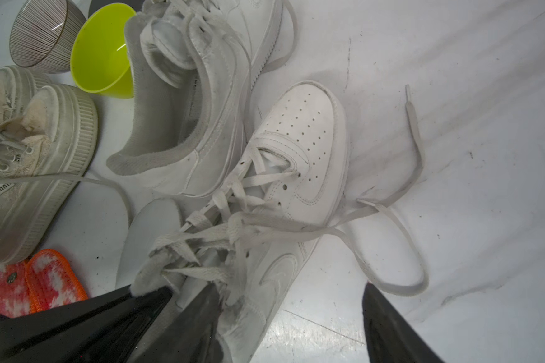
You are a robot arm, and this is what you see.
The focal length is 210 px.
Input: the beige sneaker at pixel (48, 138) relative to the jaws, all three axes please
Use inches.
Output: Left: 12.4 in, up: 0.4 in, forward: 7.7 in.
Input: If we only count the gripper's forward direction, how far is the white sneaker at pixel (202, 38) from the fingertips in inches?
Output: 4.8 in.
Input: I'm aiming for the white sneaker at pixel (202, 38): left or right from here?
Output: Left.
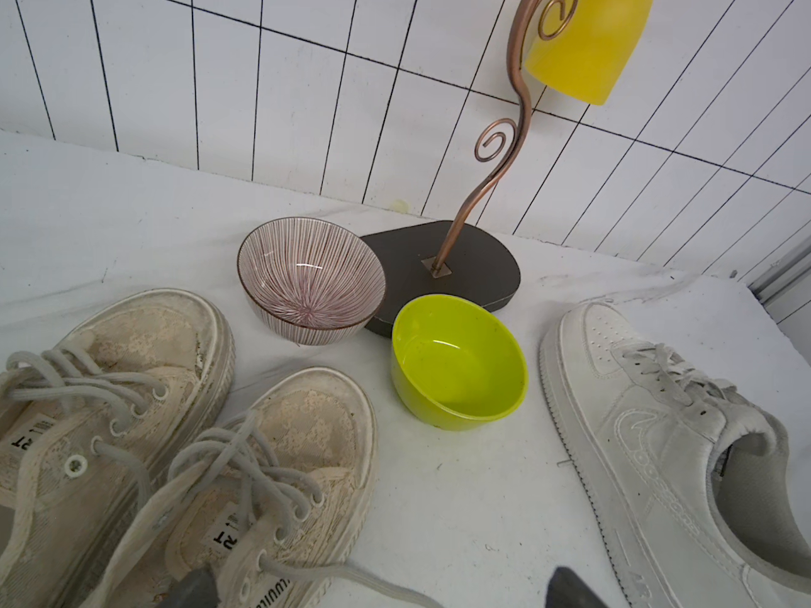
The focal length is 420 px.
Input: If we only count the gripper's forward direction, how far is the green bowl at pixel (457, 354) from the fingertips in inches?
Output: 10.7 in.
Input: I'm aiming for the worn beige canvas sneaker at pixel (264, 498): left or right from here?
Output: Left.
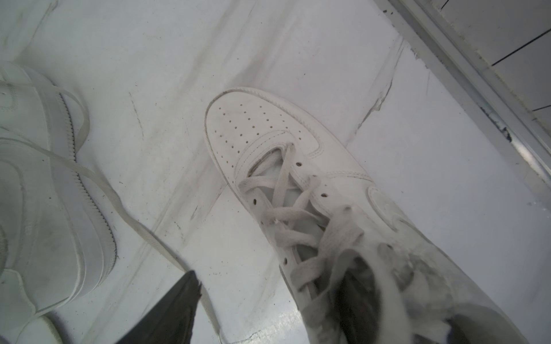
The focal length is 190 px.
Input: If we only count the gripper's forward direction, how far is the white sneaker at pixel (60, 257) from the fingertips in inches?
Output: 3.0 in.
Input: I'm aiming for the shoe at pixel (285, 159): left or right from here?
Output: Right.
